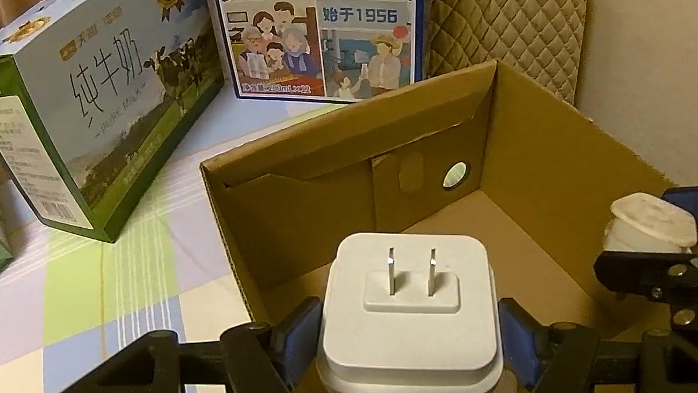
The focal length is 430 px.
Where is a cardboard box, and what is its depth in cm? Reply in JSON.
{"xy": [90, 89], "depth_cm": 27.8}
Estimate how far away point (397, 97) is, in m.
0.259
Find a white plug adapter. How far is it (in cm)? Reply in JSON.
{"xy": [411, 324], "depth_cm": 12.7}
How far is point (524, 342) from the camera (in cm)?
11.1
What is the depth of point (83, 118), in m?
0.275
